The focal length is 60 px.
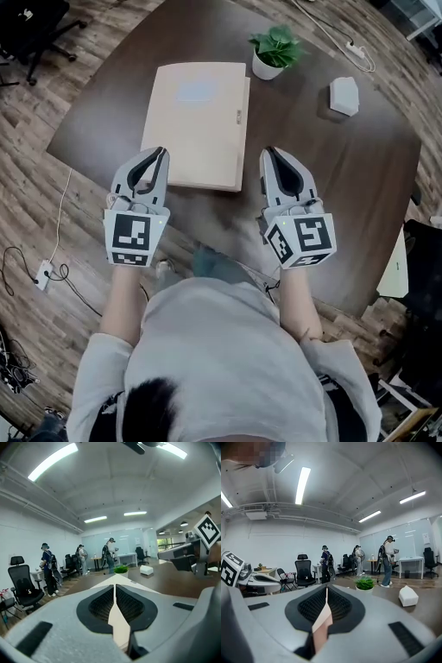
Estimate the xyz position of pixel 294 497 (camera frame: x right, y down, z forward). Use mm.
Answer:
(-1544, -2387, 2048)

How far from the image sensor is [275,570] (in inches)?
82.14

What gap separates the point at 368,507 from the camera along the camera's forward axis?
2.763m

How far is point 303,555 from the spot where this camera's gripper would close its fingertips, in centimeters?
217.7

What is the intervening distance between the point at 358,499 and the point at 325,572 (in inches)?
146.44

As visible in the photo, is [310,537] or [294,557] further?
[310,537]

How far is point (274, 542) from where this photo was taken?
2.207 metres

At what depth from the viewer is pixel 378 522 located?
332.3cm

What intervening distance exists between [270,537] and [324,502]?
303.5 cm

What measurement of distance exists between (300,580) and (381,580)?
2986 mm

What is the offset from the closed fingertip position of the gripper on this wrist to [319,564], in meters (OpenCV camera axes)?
(-0.507, 0.474, 2.713)

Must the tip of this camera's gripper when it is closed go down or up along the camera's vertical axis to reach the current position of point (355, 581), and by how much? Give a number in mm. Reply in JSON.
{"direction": "down", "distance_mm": 137}

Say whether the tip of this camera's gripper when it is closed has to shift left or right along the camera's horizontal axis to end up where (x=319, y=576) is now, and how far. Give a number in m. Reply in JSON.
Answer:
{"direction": "left", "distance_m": 0.474}

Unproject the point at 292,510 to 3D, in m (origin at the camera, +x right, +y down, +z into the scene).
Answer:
(-1.904, -2.082, 2.579)

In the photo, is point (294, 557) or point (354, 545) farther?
point (354, 545)

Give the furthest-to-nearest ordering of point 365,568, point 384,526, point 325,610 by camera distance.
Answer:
point 365,568 → point 384,526 → point 325,610

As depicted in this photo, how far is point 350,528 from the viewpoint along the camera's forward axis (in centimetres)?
378.5

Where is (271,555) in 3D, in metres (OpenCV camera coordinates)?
(-2.498, 0.100, 2.089)

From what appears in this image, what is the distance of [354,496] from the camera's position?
2422mm

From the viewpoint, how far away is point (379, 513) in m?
3.155

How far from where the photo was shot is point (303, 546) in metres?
2.841

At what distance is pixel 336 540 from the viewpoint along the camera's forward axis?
3.859m

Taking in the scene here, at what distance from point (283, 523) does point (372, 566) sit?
5069 mm

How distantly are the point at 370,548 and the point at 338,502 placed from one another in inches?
128.34

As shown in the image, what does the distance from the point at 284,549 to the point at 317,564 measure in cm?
163.9

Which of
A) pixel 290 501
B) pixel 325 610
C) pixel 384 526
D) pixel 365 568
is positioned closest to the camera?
pixel 325 610

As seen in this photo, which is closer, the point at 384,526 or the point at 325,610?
the point at 325,610
